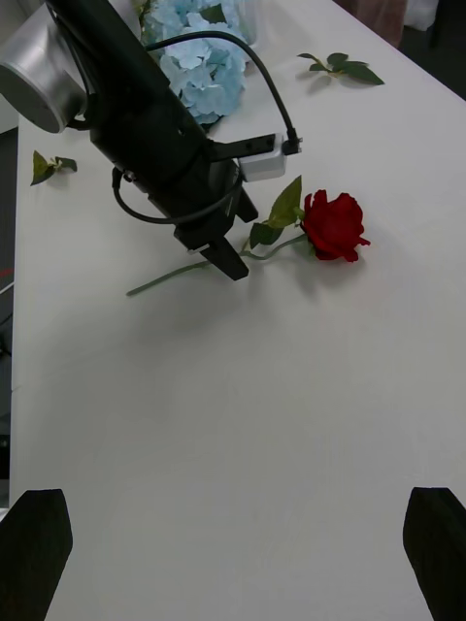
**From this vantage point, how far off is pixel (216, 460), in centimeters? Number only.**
37.6

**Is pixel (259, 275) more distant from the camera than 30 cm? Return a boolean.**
true

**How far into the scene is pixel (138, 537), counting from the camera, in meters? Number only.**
0.357

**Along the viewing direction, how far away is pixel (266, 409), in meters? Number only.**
0.390

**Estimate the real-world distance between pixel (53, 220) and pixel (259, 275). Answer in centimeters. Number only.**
37.8

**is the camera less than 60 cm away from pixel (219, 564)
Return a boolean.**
true

